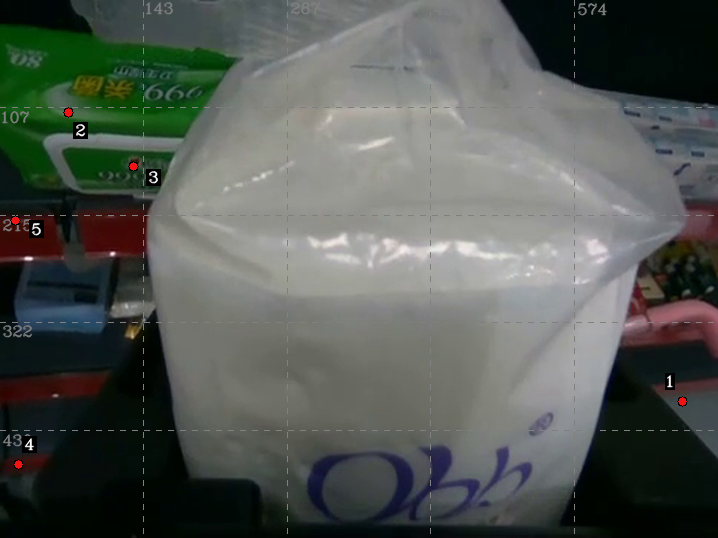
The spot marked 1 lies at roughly 1.23 m from the camera.
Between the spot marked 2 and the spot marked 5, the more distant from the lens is the spot marked 5.
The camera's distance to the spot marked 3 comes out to 0.30 m.
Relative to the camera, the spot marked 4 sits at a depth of 0.96 m.
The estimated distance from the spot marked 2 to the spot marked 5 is 0.12 m.
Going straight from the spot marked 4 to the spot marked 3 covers 0.99 m.
